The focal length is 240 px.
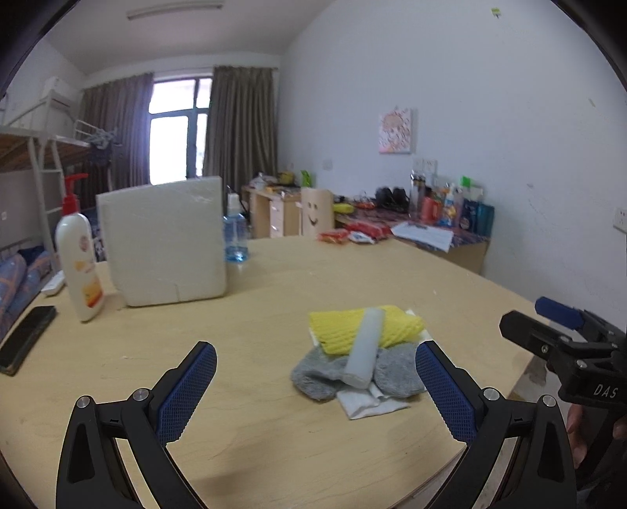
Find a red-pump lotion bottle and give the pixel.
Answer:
(78, 259)

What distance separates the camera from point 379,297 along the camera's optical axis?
1.124 feet

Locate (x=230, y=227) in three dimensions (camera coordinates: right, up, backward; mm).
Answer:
(-157, 83, -423)

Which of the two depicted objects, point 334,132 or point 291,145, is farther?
point 291,145

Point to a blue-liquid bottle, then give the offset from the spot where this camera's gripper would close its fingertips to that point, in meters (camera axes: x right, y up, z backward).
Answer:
[236, 239], offset (-0.149, 0.097, -0.305)

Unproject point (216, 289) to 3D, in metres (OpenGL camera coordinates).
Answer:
(-0.135, -0.023, -0.308)

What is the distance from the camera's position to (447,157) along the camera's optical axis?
102.0 cm

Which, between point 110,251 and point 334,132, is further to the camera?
point 334,132

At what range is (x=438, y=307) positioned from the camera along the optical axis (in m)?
0.317

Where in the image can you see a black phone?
(26, 339)

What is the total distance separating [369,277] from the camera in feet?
1.328

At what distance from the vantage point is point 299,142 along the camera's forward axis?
102.81 inches

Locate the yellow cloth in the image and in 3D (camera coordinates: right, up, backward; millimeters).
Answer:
[396,327], at (80, -54, -225)

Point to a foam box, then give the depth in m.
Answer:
(165, 243), 0.257 m

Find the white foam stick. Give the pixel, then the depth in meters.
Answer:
(366,347), 0.192 meters

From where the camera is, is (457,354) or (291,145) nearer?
(457,354)

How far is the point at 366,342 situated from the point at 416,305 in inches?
6.23

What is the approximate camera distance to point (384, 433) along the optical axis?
142mm

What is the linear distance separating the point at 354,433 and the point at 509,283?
1088mm

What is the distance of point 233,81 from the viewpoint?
8.625 ft

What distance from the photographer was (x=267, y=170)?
340.2cm

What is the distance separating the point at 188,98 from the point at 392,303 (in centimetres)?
408.3

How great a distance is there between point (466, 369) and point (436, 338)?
5.8 centimetres
